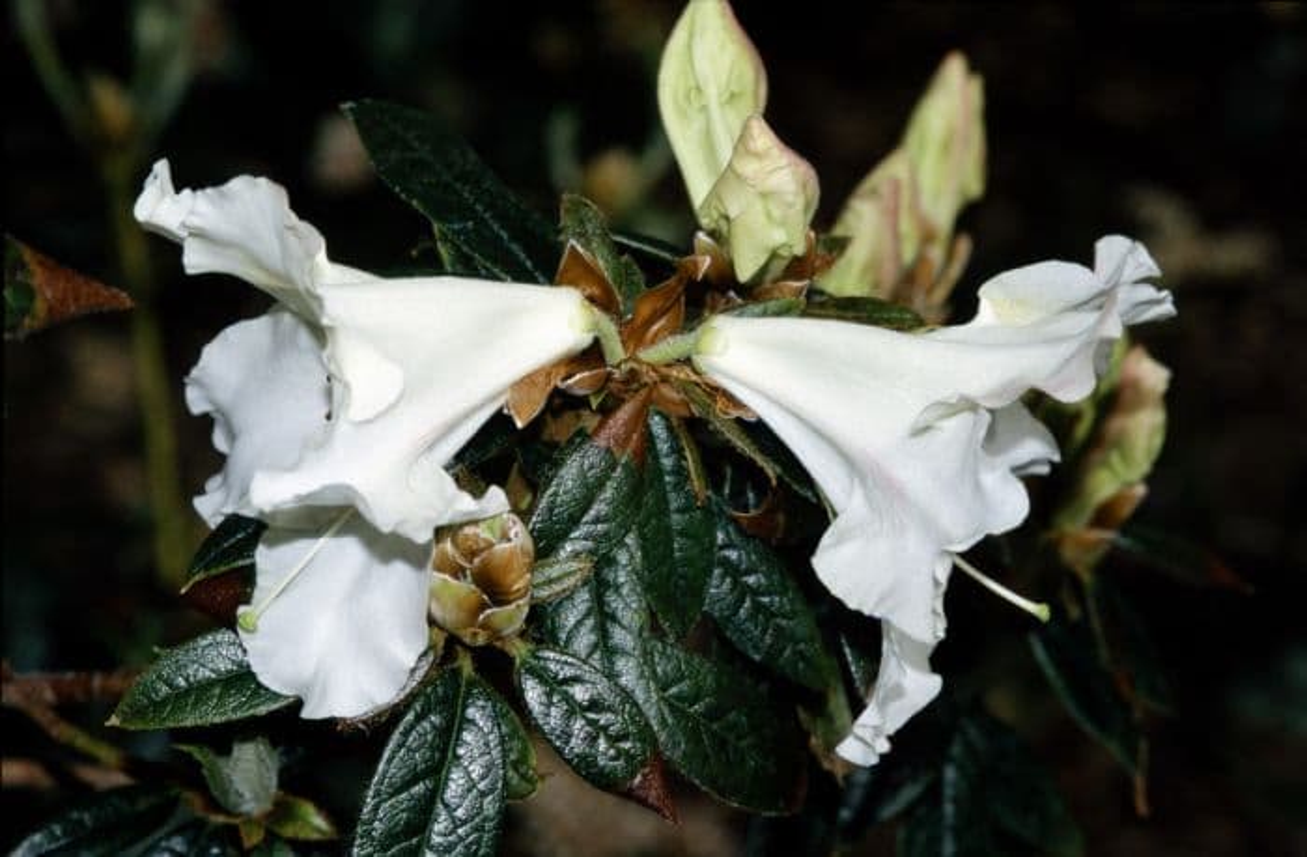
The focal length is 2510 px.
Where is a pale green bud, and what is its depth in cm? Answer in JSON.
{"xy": [915, 191], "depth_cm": 46.9}
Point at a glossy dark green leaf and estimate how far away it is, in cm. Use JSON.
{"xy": [678, 689], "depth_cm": 38.4}
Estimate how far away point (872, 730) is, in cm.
36.1
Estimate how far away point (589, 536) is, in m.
0.364
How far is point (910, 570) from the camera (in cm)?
34.7
